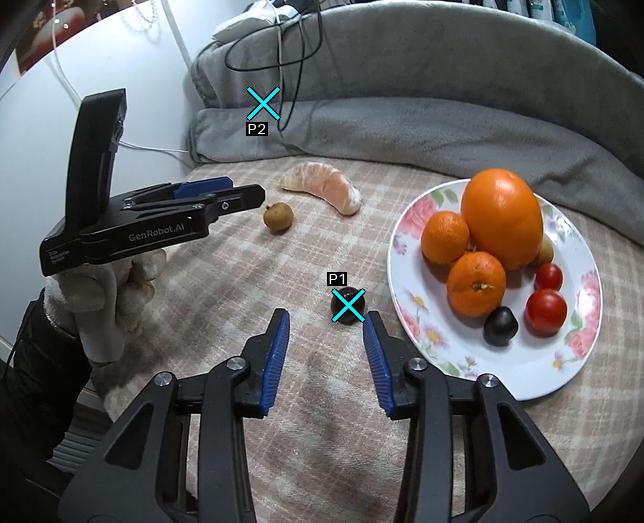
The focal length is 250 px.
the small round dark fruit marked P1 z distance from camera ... 6 in.
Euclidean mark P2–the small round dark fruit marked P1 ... 14 in.
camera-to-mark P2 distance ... 14 in.
